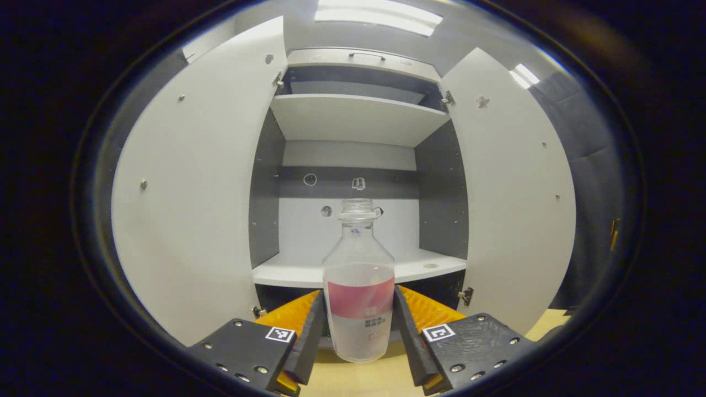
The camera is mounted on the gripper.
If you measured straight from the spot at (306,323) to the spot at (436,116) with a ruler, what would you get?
Around 314 millimetres
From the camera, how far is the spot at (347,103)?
Around 214 millimetres
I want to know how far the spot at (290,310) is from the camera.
Around 97 millimetres
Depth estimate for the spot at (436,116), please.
Around 219 millimetres
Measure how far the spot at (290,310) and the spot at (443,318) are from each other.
Around 104 millimetres
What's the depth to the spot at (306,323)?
Around 86 millimetres
